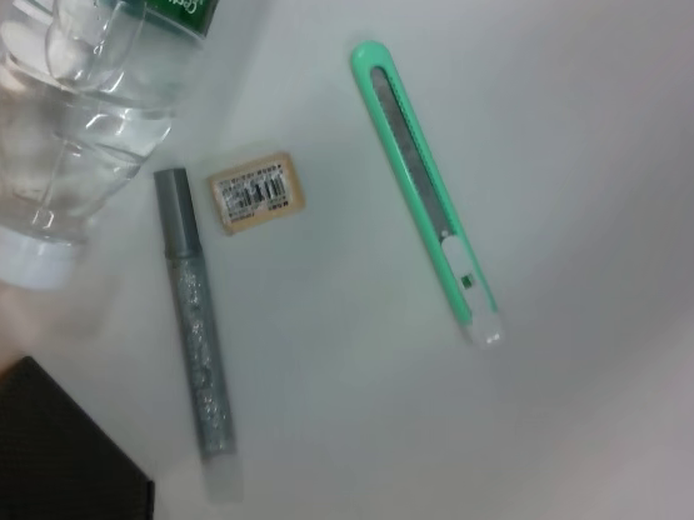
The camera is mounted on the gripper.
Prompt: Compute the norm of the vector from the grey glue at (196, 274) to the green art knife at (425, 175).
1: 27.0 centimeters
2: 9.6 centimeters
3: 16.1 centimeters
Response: 2

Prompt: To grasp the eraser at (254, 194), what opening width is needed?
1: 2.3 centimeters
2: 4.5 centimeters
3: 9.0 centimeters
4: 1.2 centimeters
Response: 1

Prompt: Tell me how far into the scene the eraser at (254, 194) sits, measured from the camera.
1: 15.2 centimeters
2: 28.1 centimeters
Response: 2

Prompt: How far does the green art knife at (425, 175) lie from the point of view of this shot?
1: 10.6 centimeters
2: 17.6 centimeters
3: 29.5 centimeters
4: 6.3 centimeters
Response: 3

